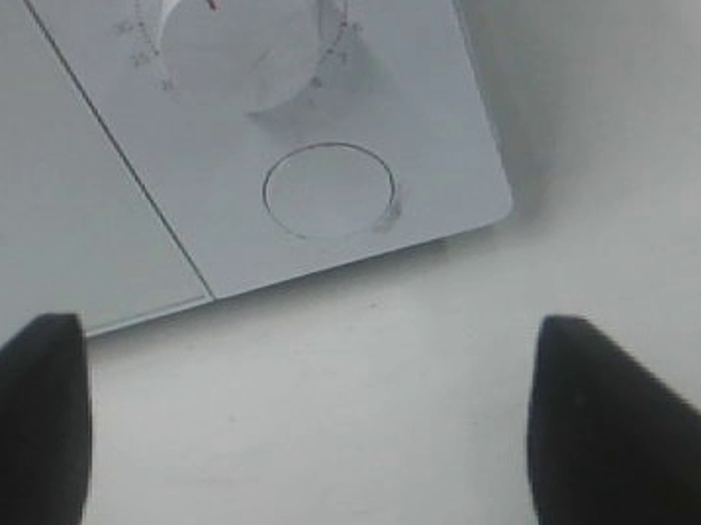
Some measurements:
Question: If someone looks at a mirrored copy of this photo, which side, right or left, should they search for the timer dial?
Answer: right

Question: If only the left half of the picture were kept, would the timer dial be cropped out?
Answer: no

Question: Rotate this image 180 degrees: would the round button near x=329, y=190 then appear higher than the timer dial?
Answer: yes

